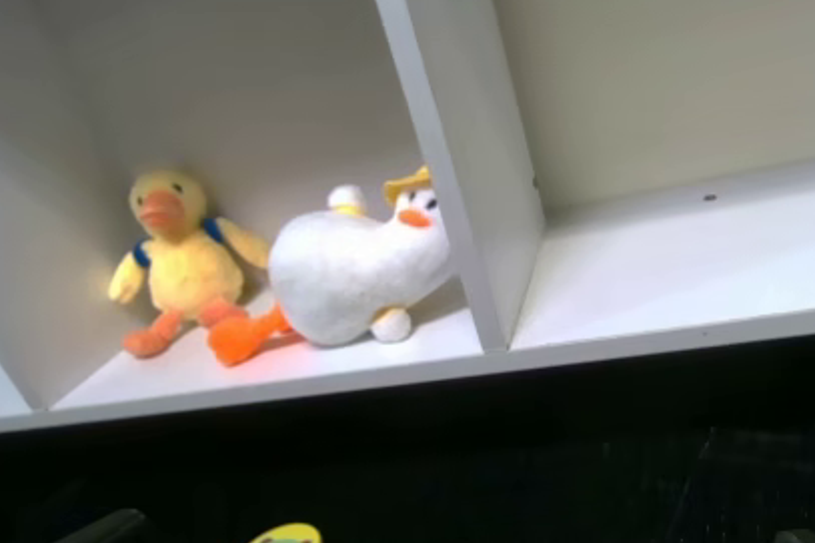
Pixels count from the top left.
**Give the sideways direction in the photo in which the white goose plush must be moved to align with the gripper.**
Right.

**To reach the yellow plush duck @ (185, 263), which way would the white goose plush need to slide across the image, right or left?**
Left.

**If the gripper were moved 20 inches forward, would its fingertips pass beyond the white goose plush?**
Yes.

